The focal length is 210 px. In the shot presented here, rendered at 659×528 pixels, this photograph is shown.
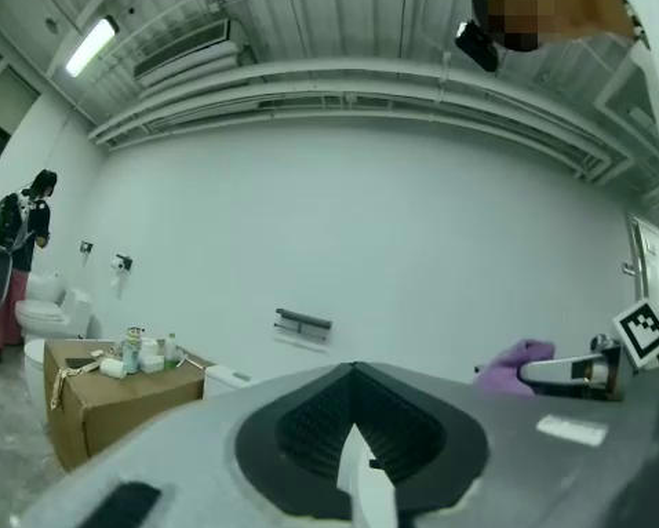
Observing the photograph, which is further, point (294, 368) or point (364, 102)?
point (364, 102)

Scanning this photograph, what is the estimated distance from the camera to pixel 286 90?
1.262 m

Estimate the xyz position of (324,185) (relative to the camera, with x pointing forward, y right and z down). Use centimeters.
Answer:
(134.3, -3.7, -52.8)

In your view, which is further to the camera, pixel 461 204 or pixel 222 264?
pixel 222 264

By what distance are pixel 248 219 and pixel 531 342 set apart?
1.493 metres

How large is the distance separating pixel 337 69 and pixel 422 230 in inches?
51.93

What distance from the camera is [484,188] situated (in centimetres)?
114.7

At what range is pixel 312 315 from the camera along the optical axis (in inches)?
44.87

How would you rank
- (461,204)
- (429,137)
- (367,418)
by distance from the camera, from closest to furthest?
1. (367,418)
2. (461,204)
3. (429,137)

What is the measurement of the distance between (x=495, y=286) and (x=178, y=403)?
1.765 metres

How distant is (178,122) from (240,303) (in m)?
2.236

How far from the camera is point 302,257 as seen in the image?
123.4cm

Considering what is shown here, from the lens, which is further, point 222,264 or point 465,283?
point 222,264

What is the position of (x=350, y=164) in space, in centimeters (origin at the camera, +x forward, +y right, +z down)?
(135.5, 14.1, -69.3)

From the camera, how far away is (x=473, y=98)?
963mm

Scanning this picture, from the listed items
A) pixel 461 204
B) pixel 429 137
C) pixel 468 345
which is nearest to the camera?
pixel 468 345

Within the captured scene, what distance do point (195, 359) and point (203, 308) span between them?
32.9cm

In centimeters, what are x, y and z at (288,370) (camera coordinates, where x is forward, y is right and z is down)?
(108.4, -23.3, 59.1)

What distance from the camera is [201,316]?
1.255m

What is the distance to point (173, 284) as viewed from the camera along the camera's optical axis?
1.360m

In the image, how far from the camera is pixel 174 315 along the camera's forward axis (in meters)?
1.298

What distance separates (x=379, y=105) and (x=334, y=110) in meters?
0.349

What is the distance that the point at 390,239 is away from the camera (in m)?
1.173
